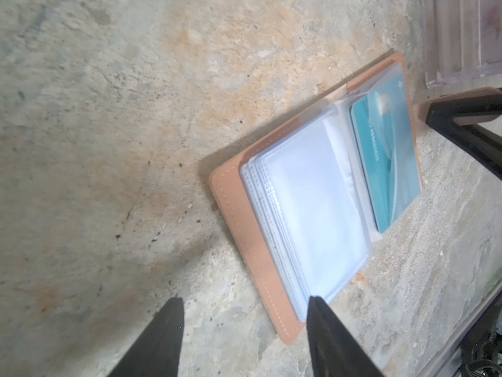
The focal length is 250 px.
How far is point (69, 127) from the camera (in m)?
0.08
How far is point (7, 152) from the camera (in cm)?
7.7
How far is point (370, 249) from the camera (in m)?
0.18
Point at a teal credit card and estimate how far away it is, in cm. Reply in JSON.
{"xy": [380, 112], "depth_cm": 16.6}
